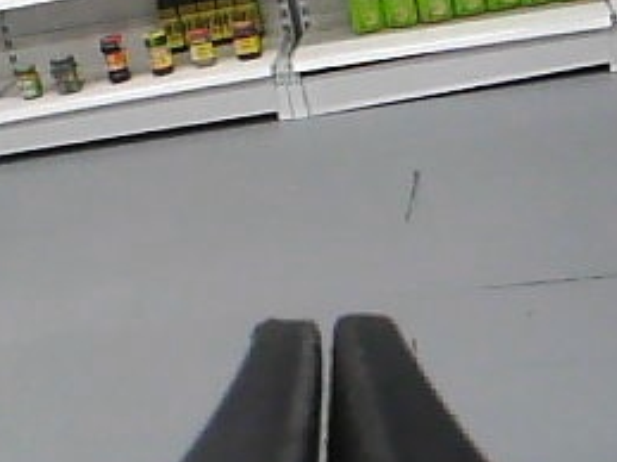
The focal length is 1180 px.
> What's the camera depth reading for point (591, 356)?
191 cm
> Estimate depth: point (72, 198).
306 cm
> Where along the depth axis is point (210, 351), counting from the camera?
217 cm
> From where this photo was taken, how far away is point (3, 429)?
206 cm
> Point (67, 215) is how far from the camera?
295 cm
